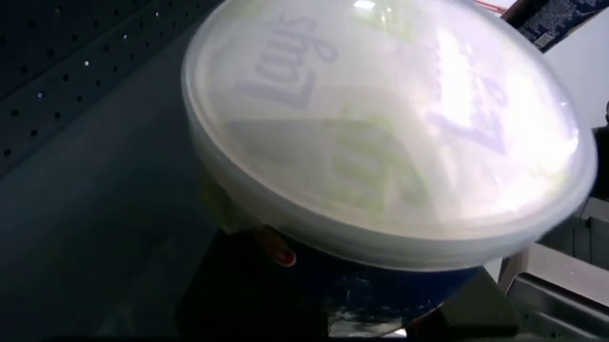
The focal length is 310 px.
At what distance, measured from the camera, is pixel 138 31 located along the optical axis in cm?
34.4

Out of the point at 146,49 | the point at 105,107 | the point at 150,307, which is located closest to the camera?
the point at 150,307

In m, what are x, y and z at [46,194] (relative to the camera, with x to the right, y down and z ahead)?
(-0.205, 0.014, 0.247)

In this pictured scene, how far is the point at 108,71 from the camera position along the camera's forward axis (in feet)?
1.05

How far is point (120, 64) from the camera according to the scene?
331 mm

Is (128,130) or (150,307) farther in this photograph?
(128,130)

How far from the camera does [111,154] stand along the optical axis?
0.27m

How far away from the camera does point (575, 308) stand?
0.36 m

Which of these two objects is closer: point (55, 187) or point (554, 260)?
point (55, 187)

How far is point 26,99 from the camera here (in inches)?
10.09

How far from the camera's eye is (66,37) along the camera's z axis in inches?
10.79

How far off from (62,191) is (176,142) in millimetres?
95

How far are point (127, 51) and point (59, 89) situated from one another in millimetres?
87

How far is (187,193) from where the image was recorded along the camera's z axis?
25.8 centimetres

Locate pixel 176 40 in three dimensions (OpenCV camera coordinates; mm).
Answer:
(-151, -162, 369)

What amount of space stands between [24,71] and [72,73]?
38 millimetres

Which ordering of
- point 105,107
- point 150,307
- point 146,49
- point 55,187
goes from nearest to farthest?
point 150,307 < point 55,187 < point 105,107 < point 146,49

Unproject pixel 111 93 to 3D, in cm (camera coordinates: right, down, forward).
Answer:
(-19.0, -8.2, 30.8)

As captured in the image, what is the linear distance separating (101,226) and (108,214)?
11 millimetres

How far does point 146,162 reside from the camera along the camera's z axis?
0.27 m

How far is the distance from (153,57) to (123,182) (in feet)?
0.55

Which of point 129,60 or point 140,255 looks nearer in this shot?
point 140,255

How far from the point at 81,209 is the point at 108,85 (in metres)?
0.14
